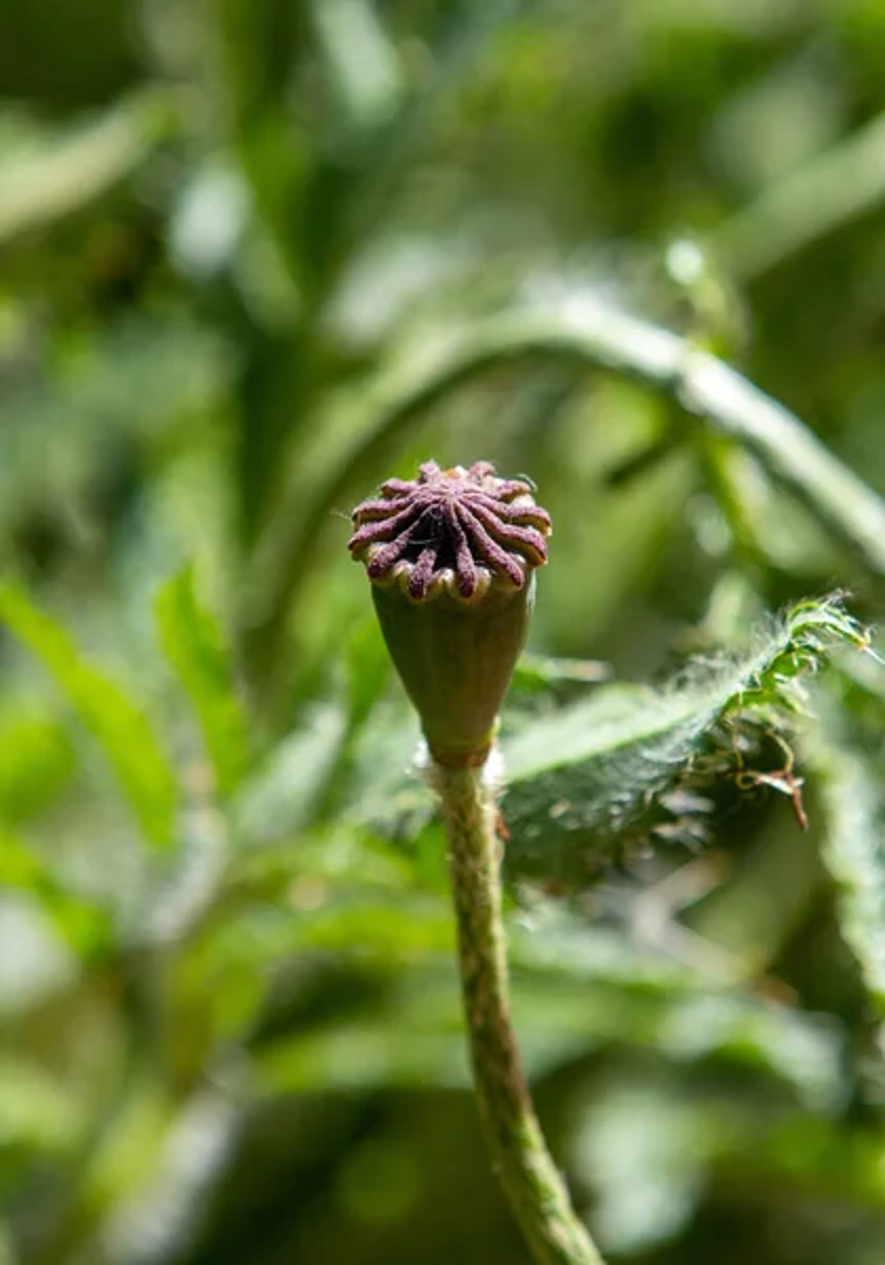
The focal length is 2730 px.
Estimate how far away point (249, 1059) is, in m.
0.393
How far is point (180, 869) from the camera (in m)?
0.357
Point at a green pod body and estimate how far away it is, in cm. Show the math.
Location: (456, 660)
Edge pixels: (447, 591), (460, 766)
Size in the image = √((460 - 447)² + (766 - 591)²) = 175 px
Actual size ≈ 1.5 cm
Distance = focal length × actual size / size in the image = 2730 × 1.5 / 175 = 23.4 cm
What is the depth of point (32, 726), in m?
0.391
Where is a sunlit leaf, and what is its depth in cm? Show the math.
Location: (652, 747)
Edge pixels: (508, 844), (854, 620)
Size in the image = √((854 - 508)² + (844 - 620)²) = 412 px
Actual size ≈ 4.1 cm
Distance = focal length × actual size / size in the image = 2730 × 4.1 / 412 = 27.2 cm
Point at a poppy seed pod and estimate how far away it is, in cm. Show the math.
Location: (454, 593)
Edge pixels: (449, 471), (460, 764)
Size in the image = √((460 - 449)² + (764 - 471)²) = 293 px
Actual size ≈ 2.6 cm
Distance = focal length × actual size / size in the image = 2730 × 2.6 / 293 = 24.2 cm
